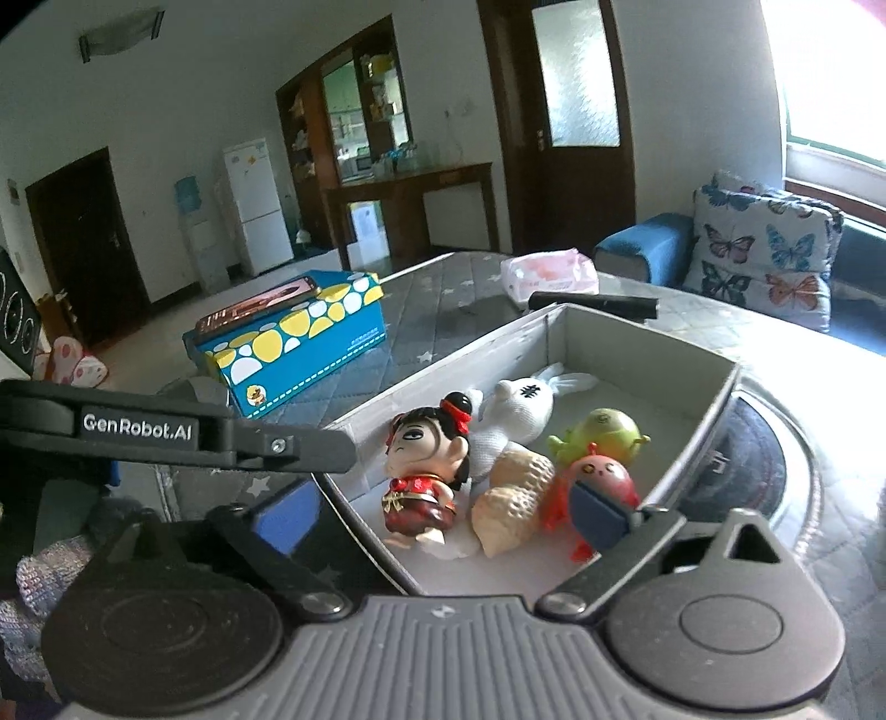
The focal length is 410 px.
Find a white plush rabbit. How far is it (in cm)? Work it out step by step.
Position in the image: (518, 411)
Edges: (496, 385), (541, 434)
Span in pixels = √((541 - 496)² + (434 - 385)²) = 67 px
Real span ≈ 5.0 cm
Distance = focal length × real span / span in pixels = 410 × 5.0 / 67 = 30.6 cm
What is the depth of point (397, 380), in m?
0.447
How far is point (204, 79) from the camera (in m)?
2.936
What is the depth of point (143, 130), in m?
2.797
